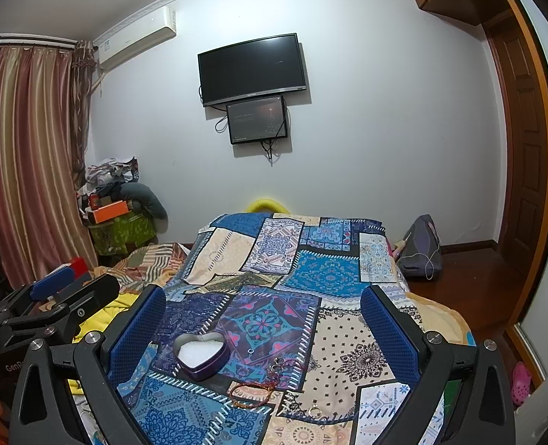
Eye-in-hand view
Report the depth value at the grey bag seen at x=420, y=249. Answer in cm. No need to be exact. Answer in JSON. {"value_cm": 135}
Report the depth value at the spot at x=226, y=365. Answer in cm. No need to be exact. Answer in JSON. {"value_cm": 35}
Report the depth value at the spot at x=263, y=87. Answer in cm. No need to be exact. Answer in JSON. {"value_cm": 137}
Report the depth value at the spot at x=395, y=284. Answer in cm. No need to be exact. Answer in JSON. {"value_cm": 62}
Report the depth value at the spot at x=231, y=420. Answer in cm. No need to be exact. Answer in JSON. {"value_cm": 24}
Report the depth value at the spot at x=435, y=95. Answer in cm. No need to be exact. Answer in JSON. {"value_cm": 122}
